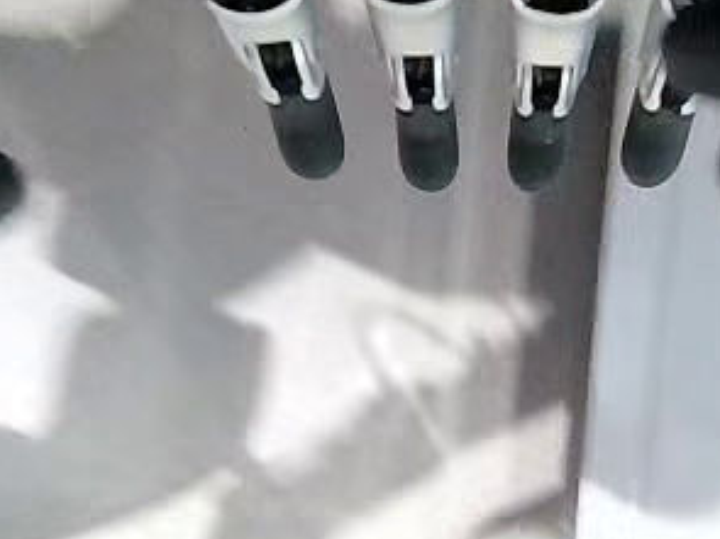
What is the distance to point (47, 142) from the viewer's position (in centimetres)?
60.8

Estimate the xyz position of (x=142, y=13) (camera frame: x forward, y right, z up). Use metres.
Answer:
(0.627, -0.156, 0.186)

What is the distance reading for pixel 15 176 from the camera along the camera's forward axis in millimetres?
592

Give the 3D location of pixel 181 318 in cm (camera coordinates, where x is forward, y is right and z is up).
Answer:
(63.0, -14.1, -4.2)

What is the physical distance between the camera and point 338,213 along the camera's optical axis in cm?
66.5

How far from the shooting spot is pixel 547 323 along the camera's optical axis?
0.719m

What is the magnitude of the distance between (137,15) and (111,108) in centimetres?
7.1

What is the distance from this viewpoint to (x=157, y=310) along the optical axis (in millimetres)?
626

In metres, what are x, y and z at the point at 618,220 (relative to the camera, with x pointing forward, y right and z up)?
(0.596, 0.211, 0.041)

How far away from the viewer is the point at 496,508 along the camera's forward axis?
27.90 inches

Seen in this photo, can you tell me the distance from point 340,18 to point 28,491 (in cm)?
45.0

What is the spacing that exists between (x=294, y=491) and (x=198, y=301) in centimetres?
18.3

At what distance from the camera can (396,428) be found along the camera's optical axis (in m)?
0.679

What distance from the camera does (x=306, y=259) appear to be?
65.8 cm

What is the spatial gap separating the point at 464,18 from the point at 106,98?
1.000 ft

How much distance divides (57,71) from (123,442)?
0.914 feet

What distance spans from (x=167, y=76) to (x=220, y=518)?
1.169 feet

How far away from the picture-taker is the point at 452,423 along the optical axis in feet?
2.276
